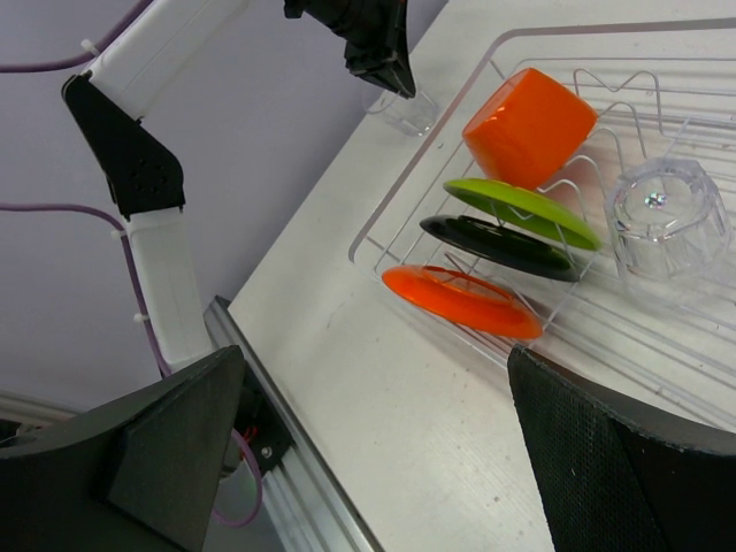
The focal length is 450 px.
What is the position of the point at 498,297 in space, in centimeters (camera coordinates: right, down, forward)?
(10.5, 1.2, 39.2)

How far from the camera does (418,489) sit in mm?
441

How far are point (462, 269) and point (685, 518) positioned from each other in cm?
46.3

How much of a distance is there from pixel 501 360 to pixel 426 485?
0.467 ft

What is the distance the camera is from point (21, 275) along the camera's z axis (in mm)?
678

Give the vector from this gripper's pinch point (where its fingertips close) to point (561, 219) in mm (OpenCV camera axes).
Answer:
(142, -67, 195)

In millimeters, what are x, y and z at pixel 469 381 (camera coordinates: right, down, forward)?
(93, 99, 457)

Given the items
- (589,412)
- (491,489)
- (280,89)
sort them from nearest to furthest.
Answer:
(589,412) → (491,489) → (280,89)

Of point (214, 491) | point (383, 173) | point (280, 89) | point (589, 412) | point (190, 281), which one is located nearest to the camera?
point (589, 412)

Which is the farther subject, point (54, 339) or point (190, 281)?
point (54, 339)

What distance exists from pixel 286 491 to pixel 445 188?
39.8 cm

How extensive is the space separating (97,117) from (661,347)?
511 millimetres

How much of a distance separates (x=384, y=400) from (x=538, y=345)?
0.184 metres

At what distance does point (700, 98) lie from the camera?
426 mm

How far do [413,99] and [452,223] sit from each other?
0.351m

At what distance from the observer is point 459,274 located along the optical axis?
45.3 cm

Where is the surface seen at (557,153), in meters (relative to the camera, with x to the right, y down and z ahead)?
(0.160, -0.116, 0.401)

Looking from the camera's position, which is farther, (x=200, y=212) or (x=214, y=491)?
(x=200, y=212)

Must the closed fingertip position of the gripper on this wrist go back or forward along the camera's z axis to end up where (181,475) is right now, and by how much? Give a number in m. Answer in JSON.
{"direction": "back", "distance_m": 0.048}

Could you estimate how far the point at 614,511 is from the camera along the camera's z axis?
0.264ft

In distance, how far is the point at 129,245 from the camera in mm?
465

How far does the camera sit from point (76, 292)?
729 millimetres

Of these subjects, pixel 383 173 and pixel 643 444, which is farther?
pixel 383 173

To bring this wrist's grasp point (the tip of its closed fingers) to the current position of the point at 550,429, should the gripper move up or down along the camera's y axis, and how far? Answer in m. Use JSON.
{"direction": "down", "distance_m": 0.018}

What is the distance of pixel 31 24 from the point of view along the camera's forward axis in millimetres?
562

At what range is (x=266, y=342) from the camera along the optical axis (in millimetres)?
709

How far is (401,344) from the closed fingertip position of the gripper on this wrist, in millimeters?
388
